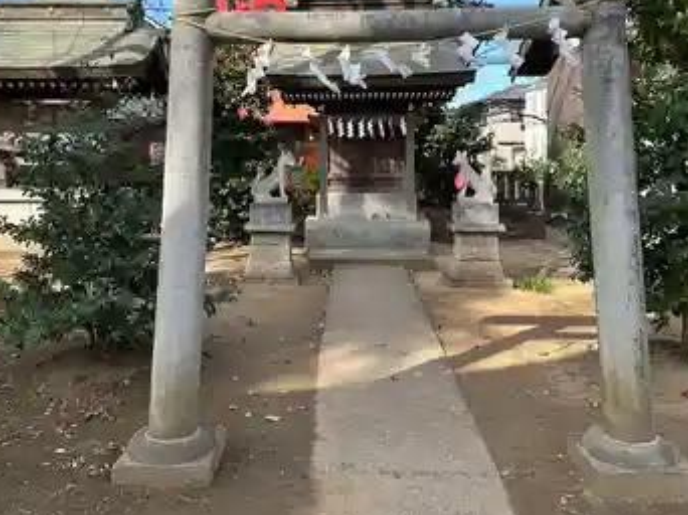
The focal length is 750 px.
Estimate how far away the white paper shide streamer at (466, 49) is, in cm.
404.3
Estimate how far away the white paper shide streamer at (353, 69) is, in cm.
420.3
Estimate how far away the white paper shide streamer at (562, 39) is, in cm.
397.3
